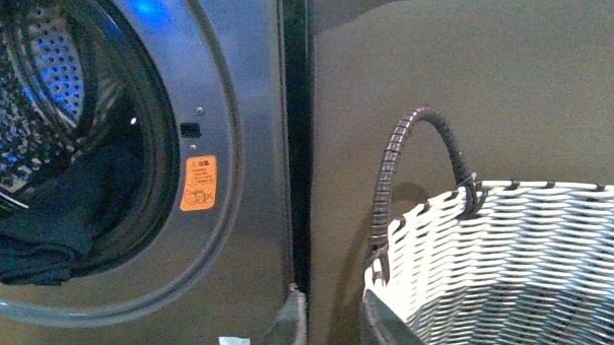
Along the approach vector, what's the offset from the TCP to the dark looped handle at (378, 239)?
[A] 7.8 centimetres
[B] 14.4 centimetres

[B] 14.4 centimetres

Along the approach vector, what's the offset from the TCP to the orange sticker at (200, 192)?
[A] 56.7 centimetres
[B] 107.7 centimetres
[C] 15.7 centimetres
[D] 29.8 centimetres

[D] 29.8 centimetres

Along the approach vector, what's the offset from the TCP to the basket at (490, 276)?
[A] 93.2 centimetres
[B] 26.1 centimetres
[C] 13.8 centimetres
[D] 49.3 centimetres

[B] 26.1 centimetres

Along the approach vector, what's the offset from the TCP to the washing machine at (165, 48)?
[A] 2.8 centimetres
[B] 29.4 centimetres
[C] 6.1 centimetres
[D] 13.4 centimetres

[B] 29.4 centimetres

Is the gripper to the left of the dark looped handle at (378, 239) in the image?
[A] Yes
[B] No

[A] Yes

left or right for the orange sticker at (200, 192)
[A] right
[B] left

[B] left

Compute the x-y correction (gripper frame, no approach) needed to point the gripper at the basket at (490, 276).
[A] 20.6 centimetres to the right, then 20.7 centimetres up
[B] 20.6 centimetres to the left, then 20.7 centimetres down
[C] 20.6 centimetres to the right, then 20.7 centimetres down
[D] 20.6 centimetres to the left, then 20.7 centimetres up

[C] 20.6 centimetres to the right, then 20.7 centimetres down

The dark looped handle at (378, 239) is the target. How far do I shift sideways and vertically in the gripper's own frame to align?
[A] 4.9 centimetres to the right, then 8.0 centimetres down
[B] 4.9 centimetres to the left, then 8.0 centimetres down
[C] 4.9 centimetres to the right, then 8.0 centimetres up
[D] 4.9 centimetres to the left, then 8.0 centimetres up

[A] 4.9 centimetres to the right, then 8.0 centimetres down

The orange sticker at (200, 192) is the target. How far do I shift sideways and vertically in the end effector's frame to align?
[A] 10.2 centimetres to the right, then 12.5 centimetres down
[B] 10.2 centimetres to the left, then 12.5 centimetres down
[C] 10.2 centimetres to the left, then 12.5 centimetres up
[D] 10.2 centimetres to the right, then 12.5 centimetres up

[B] 10.2 centimetres to the left, then 12.5 centimetres down

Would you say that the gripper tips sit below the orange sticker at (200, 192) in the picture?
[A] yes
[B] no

[A] yes

